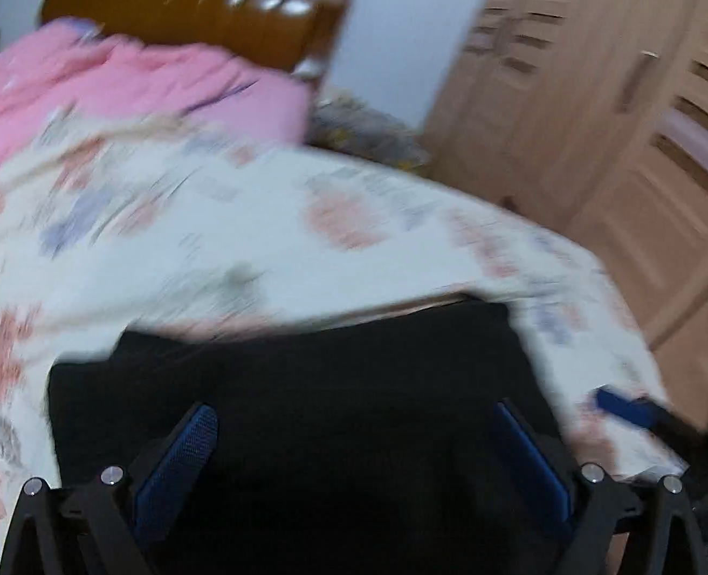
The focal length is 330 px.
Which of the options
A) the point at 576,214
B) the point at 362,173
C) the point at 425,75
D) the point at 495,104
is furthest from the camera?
the point at 425,75

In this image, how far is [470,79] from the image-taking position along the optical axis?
123.3 centimetres

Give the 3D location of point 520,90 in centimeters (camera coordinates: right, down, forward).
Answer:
(57.7, -70.3, 91.4)

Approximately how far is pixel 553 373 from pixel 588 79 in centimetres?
87.3

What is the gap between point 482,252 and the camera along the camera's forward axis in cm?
41.6

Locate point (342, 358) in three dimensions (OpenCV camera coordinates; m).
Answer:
(-0.007, 0.045, 0.207)

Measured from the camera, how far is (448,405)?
0.202 metres

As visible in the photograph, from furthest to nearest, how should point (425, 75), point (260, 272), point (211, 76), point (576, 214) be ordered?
1. point (425, 75)
2. point (211, 76)
3. point (576, 214)
4. point (260, 272)

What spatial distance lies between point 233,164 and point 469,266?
30.9cm

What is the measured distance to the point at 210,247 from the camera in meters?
0.267

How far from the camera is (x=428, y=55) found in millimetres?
1408

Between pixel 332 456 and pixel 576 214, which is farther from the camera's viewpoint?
pixel 576 214

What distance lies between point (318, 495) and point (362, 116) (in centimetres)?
164.3

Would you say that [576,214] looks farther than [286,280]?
Yes

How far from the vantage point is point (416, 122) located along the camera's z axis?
1705 mm

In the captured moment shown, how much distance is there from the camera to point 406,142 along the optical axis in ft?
4.672

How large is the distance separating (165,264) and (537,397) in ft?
1.048

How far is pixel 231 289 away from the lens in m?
0.243

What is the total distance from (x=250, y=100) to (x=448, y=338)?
100.7 cm

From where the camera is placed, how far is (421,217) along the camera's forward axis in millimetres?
420

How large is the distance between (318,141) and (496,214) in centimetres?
105.1

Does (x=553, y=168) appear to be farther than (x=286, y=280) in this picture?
Yes

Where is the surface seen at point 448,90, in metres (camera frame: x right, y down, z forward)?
(0.469, -0.994, 1.414)
